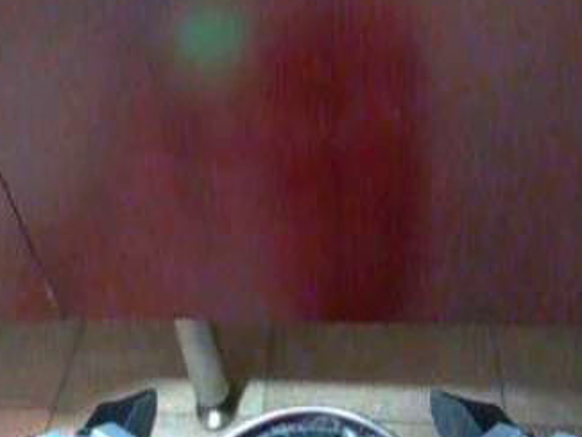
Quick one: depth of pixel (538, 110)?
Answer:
17.3 inches
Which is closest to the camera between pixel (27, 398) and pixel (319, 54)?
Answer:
pixel (319, 54)
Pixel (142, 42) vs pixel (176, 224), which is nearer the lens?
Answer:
pixel (142, 42)
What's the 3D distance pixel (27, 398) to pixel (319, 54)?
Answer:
25.4 inches
